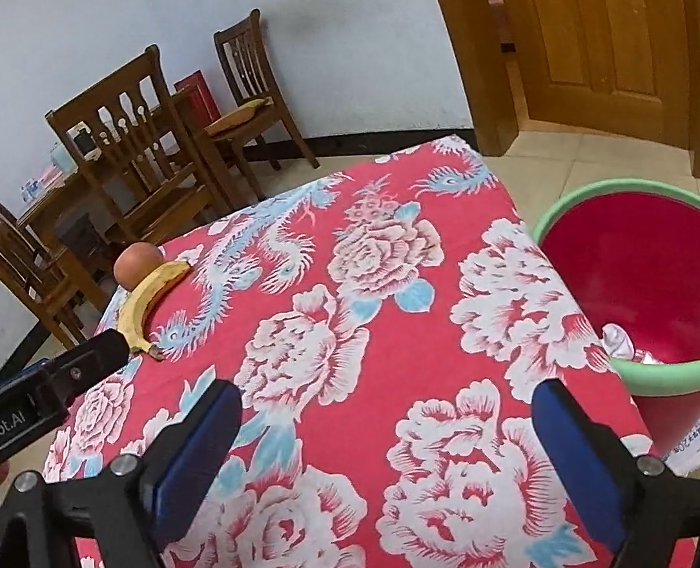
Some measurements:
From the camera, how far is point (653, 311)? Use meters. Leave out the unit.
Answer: 0.394
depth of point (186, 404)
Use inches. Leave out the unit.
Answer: 12.8
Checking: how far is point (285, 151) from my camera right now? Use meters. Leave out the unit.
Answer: 2.273
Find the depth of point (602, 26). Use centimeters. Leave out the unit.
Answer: 102.6
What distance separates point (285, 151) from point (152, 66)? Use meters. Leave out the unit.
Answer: 1.308
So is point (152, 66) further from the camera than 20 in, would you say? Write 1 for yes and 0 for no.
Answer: 1
